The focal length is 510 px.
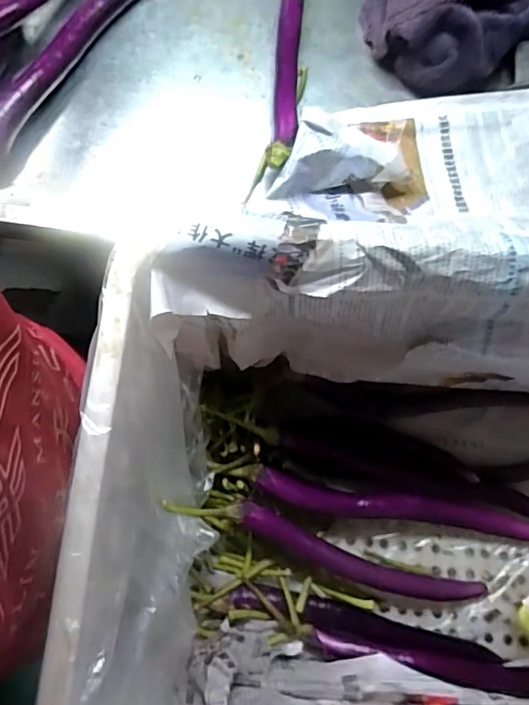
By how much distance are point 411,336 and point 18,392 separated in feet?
1.03

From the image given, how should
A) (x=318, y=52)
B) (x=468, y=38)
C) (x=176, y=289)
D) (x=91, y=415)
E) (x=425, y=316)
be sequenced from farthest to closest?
(x=318, y=52) → (x=468, y=38) → (x=425, y=316) → (x=176, y=289) → (x=91, y=415)

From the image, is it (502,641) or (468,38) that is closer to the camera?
(468,38)

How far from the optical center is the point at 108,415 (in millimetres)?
339

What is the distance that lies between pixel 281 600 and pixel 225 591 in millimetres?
64

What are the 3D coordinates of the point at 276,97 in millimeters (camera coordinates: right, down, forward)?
(13, -265, 515)

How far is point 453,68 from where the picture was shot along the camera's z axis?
489mm

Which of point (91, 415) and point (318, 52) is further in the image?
point (318, 52)

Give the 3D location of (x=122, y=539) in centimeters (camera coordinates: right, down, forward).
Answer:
(-9.8, 12.7, 35.4)

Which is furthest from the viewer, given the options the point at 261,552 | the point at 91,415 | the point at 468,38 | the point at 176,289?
the point at 261,552

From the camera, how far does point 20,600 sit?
279mm

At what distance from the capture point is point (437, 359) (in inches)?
17.85

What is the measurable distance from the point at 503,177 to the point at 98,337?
40.2cm

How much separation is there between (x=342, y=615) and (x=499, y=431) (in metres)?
0.28

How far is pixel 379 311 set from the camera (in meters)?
0.42

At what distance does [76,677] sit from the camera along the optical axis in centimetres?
31.2

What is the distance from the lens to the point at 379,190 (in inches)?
19.16

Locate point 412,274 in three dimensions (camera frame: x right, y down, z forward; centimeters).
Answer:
(10.9, -5.9, 38.2)

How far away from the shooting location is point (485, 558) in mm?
628

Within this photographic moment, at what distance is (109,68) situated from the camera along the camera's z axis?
1.661ft

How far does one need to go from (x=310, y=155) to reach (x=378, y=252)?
0.451 ft

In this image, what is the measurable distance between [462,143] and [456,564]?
0.47 m

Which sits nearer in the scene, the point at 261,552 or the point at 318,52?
the point at 318,52
